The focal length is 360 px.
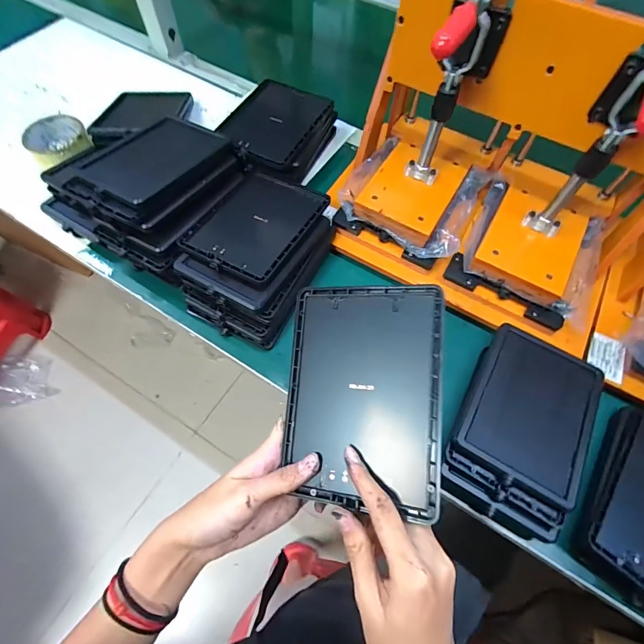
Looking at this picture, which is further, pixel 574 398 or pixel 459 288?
pixel 459 288

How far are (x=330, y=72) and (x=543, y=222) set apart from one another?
2.917ft

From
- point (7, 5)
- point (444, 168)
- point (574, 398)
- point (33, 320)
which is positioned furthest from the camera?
point (33, 320)

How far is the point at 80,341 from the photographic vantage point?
1219 millimetres

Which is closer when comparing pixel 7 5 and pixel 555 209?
pixel 555 209

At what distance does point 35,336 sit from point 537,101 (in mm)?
1490

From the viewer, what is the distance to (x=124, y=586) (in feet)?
0.867

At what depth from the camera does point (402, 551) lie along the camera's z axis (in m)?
0.223

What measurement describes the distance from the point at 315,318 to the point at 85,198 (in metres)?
0.314

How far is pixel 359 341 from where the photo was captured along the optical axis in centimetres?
28.3

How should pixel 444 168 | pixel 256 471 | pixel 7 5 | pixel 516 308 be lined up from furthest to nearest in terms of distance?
pixel 7 5, pixel 444 168, pixel 516 308, pixel 256 471

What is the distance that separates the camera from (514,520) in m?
0.343

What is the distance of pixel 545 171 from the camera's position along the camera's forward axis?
0.483 m

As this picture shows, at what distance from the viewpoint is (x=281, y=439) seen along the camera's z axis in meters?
0.289

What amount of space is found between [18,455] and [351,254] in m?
1.263

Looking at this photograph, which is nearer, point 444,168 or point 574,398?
point 574,398

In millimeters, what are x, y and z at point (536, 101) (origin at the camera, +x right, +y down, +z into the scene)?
(222, -228, 374)

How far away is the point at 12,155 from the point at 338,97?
846 mm

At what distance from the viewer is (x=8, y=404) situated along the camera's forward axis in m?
1.080

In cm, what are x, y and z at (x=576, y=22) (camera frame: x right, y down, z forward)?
(22.0, -25.9, 31.4)

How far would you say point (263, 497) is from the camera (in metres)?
0.259

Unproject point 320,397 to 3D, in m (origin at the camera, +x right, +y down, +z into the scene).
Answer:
(-0.001, 0.059, 0.285)

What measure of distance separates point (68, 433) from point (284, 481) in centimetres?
124.0
